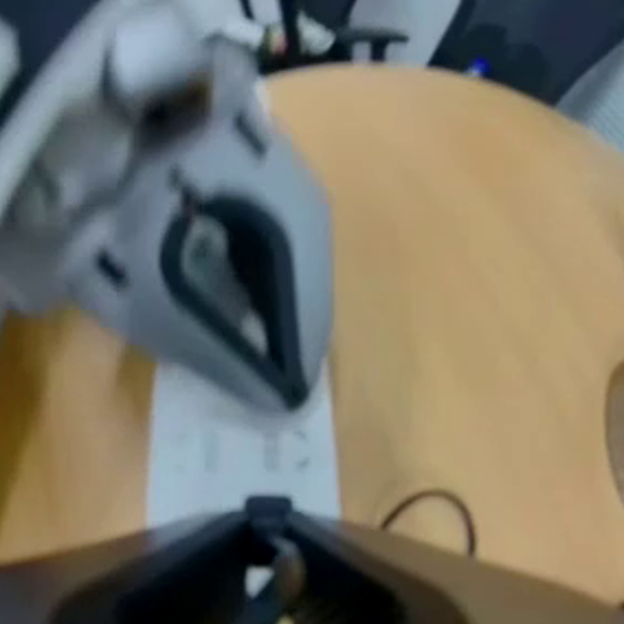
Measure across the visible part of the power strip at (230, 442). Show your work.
Real size ≈ 9.4 cm
Edge pixels: (151, 446), (333, 437)
Size in pixels = √((333 − 151)² + (446 − 437)²) = 182 px
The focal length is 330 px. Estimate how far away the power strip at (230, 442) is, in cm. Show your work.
Depth = focal length × real size ÷ size in pixels = 330 × 9.4 ÷ 182 = 17.0 cm
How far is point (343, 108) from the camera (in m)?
0.306
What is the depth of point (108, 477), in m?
0.170
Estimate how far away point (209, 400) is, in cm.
16.6
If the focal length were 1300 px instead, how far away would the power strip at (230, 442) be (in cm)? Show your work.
Depth = focal length × real size ÷ size in pixels = 1300 × 9.4 ÷ 182 = 67.1 cm
